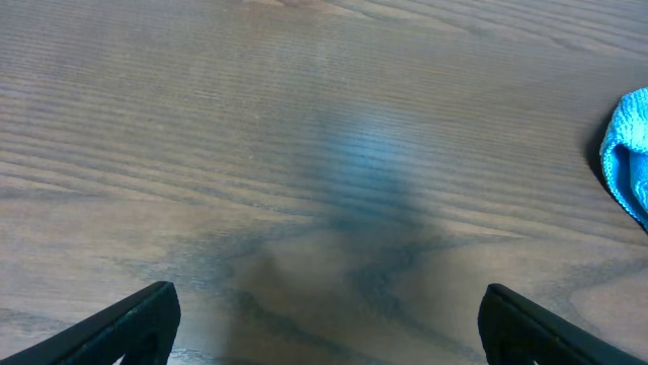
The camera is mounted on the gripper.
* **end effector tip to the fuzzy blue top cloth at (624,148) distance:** 26 cm
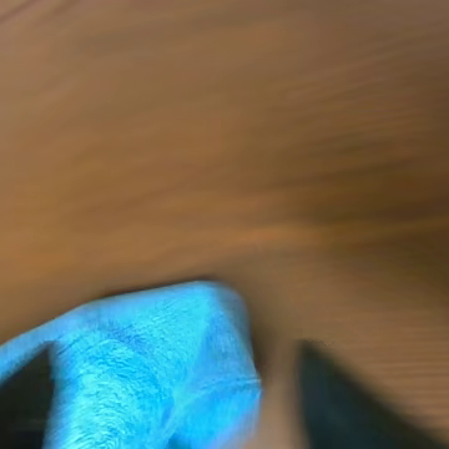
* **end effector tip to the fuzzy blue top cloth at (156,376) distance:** 16 cm
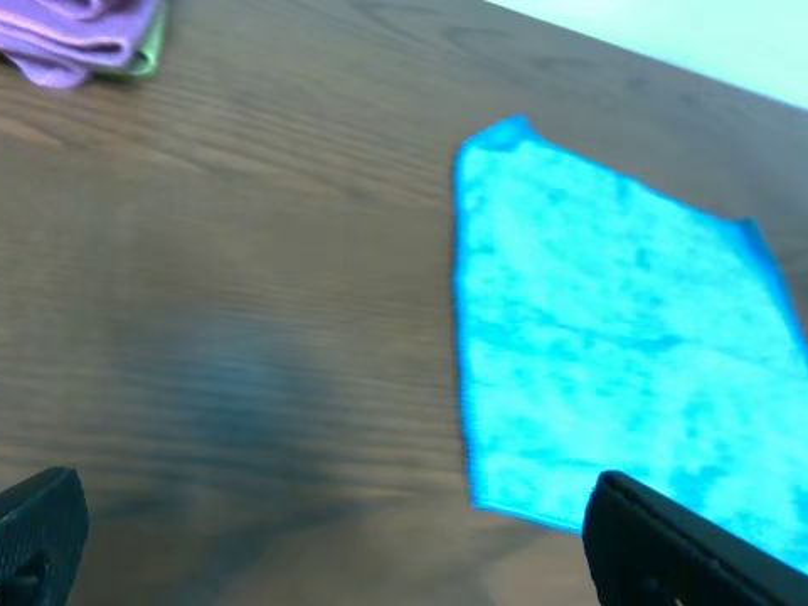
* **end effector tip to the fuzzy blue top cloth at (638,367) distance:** 31 cm
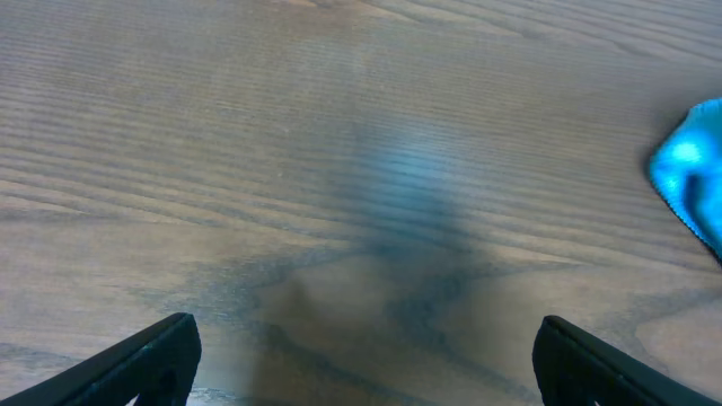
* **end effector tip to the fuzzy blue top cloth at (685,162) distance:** 24 cm
